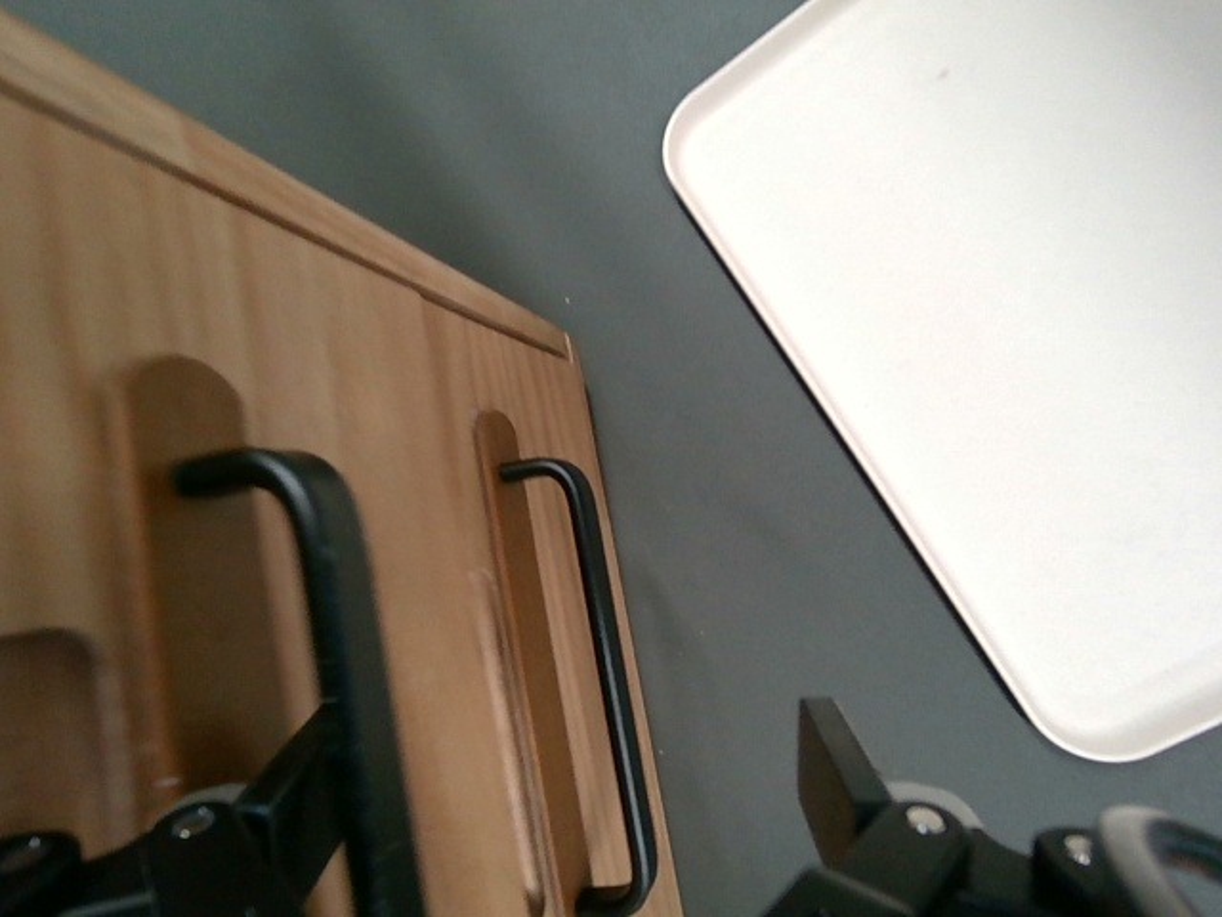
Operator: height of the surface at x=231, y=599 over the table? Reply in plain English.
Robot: It's 27.3 cm up.
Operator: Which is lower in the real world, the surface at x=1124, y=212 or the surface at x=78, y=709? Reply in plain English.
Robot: The surface at x=1124, y=212 is lower.
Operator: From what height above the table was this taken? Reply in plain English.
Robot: The camera is at 38.8 cm.
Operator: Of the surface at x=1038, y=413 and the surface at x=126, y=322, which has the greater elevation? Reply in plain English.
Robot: It's the surface at x=126, y=322.
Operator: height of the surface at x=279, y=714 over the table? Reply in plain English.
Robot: Its height is 26.5 cm.
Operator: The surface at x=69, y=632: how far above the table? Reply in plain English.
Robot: Its height is 30.3 cm.
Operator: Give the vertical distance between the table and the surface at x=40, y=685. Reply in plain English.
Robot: Its height is 30.7 cm.
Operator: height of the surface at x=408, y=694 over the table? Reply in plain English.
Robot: Its height is 21.7 cm.
